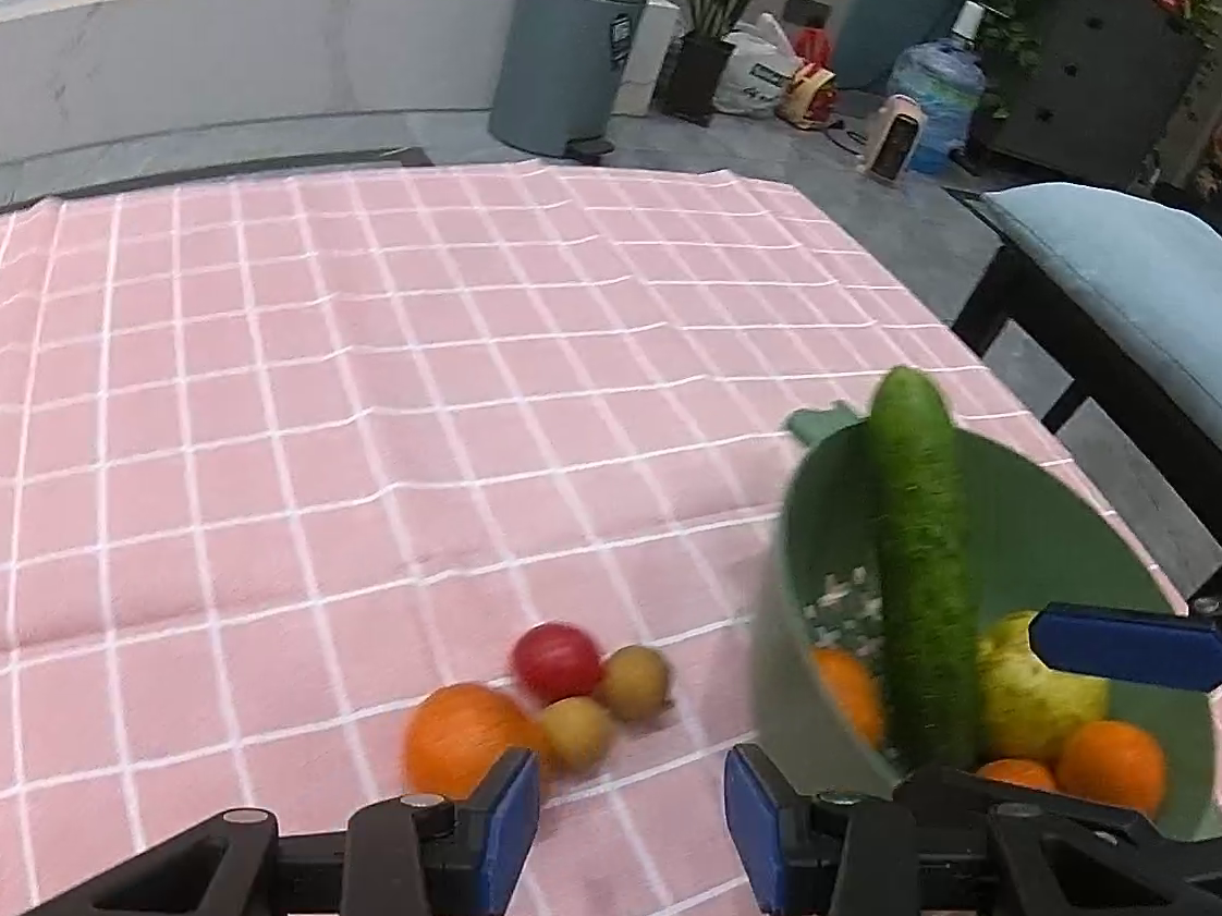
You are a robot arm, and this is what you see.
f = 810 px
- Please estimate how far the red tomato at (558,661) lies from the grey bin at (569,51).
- 146.1 cm
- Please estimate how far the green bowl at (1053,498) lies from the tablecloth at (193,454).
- 36.7 cm
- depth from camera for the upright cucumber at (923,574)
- 27.5 cm
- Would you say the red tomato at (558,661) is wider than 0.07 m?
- no
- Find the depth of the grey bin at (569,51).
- 131.0 cm
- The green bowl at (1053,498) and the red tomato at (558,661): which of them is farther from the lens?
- the green bowl
